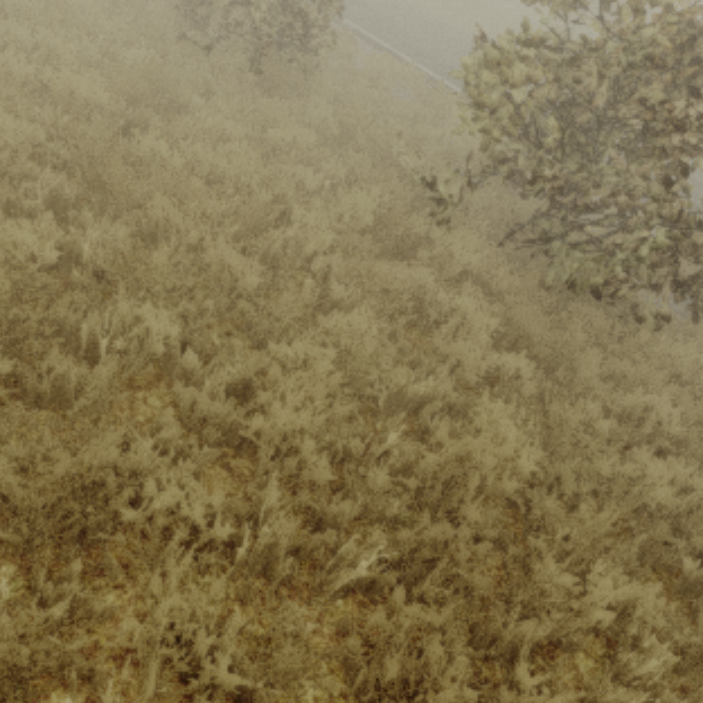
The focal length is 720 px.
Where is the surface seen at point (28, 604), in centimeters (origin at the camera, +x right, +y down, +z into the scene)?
(-151, 115, 335)

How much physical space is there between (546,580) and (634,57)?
458 cm

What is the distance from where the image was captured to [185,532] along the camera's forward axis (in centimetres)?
362

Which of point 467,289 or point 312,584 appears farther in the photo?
point 467,289

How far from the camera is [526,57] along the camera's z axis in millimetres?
6632

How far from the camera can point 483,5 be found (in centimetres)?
2907

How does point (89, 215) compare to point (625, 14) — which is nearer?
point (89, 215)

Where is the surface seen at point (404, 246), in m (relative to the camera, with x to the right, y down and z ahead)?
(0.53, -1.16, 7.67)

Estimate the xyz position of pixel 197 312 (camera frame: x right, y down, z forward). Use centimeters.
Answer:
(-109, -30, 493)

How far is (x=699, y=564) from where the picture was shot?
5.35 meters

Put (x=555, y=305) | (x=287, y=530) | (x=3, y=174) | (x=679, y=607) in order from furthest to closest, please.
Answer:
(x=555, y=305)
(x=3, y=174)
(x=679, y=607)
(x=287, y=530)

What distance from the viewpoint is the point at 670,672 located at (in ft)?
15.6

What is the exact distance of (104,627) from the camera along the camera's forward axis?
344 centimetres

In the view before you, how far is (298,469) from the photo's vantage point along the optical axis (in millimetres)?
4667

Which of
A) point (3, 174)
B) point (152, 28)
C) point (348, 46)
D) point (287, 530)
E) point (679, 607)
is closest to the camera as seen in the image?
point (287, 530)

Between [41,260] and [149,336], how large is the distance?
912 millimetres

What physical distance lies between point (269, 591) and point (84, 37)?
24.4 ft

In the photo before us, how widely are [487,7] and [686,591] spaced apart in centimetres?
2836

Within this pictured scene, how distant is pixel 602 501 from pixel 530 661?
1627 millimetres

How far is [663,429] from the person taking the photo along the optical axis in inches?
257

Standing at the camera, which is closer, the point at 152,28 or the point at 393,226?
the point at 393,226

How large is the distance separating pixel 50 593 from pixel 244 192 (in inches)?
170

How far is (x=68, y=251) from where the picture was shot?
5135 mm
